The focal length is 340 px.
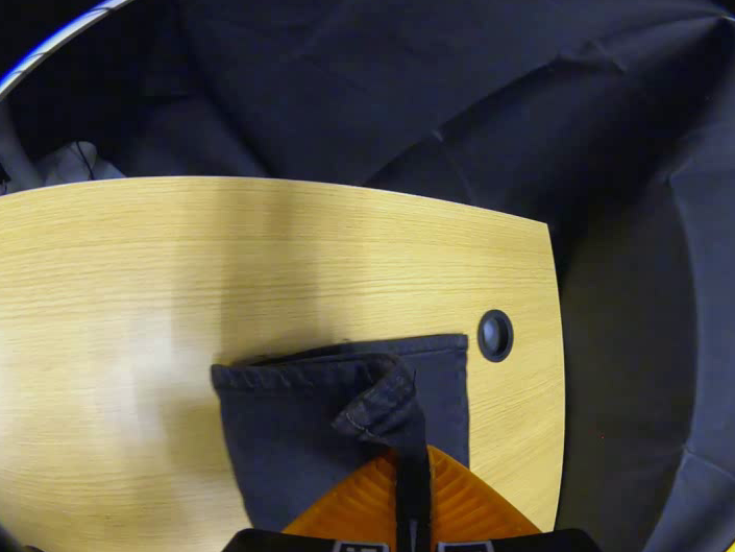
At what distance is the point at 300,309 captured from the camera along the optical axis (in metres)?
0.232

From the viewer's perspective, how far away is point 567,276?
0.408m

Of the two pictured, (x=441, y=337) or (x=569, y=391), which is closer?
(x=441, y=337)

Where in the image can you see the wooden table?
[97, 313]

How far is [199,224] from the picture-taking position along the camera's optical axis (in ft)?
0.680

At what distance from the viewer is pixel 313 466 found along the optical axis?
19.2 cm

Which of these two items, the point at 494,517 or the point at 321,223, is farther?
the point at 321,223

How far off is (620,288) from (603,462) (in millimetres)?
297

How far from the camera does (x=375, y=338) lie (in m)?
0.255

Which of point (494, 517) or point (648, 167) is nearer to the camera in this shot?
point (494, 517)

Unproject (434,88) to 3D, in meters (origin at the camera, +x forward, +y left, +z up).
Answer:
(0.469, -0.094, 0.361)

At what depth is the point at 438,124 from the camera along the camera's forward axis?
1.769ft

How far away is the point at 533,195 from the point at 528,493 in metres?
0.517

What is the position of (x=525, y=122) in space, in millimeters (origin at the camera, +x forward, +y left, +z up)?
(447, -241, 295)

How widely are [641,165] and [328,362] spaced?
0.436 meters

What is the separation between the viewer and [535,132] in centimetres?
44.2

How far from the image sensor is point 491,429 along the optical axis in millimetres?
302

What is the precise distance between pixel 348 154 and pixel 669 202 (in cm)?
54.3
